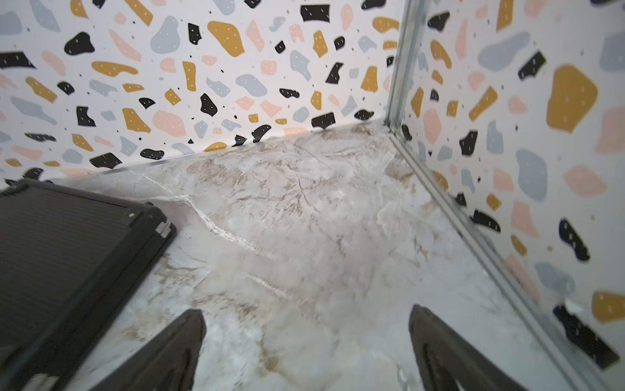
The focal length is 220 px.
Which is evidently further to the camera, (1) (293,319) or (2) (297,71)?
(2) (297,71)

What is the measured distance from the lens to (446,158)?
1.173 ft

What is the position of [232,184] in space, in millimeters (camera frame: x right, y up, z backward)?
(-139, 16, -405)

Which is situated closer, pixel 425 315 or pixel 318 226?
pixel 425 315

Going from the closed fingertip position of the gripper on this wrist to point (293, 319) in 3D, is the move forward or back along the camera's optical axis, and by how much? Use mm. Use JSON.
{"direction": "forward", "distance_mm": 158}

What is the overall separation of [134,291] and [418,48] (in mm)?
572

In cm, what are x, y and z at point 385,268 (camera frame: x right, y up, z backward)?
(10.0, -8.9, -28.2)

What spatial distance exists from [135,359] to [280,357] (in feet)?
0.665

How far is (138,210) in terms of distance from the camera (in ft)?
0.960

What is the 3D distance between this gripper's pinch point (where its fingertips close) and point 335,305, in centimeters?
18.2

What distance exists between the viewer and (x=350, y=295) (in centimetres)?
26.4

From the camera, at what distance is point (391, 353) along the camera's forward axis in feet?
0.742

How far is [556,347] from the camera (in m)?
0.219

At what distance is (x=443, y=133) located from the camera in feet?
1.180

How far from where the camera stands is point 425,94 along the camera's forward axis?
38.9 cm

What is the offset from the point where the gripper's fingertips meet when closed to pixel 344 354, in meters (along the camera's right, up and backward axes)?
(0.037, -0.105, -0.134)

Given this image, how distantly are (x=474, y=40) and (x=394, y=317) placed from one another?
35.1 cm

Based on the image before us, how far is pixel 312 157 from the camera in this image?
17.33 inches

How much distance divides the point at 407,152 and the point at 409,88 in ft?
0.383

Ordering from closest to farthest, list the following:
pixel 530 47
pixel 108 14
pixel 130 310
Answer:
pixel 530 47 → pixel 130 310 → pixel 108 14

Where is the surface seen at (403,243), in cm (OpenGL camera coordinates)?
(13.2, -6.3, -30.3)

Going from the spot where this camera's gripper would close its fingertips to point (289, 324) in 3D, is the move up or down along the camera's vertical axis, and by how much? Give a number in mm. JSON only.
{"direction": "down", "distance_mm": 88}

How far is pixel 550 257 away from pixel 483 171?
0.379 feet

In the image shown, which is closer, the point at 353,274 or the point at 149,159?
the point at 353,274

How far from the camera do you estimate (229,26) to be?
1.207 ft

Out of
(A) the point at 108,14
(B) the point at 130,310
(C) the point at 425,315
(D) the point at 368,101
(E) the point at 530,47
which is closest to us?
(C) the point at 425,315
